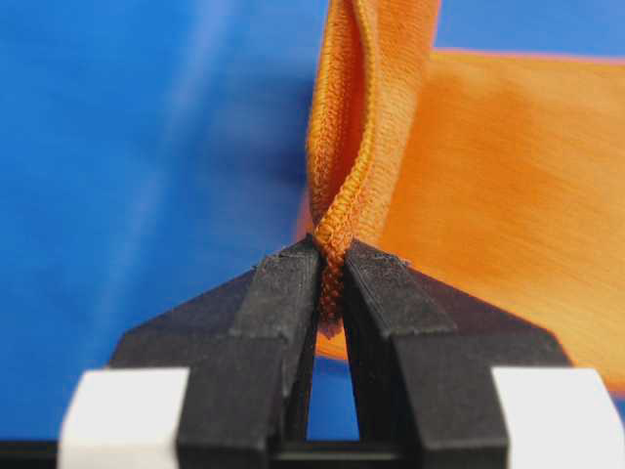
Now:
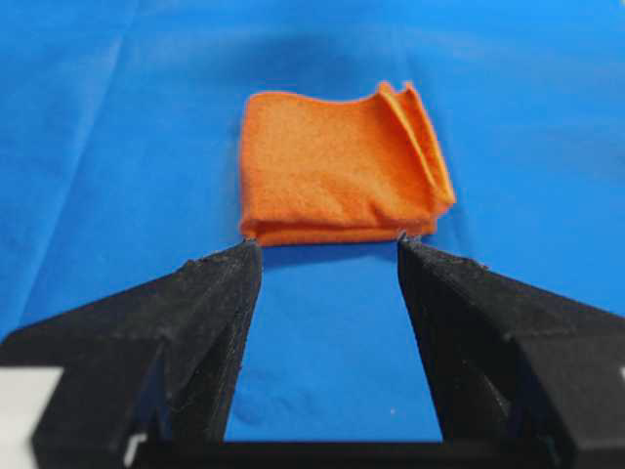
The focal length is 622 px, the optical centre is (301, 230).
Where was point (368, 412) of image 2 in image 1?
out of view
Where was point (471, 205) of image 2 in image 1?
out of view
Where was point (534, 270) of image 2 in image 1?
out of view
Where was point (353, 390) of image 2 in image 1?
out of view
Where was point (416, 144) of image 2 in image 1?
out of view
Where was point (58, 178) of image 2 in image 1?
[140, 172]
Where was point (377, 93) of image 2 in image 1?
out of view
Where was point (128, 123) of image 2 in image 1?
[262, 59]
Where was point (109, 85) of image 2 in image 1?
out of view
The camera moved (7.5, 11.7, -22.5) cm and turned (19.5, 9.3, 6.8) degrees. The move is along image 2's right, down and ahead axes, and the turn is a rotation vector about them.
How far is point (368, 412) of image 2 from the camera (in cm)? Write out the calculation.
In image 1: out of view, so can't triangulate
Estimated depth ≈ 34.4 cm
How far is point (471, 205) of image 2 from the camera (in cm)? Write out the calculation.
In image 1: out of view, so can't triangulate
Estimated depth ≈ 45.2 cm
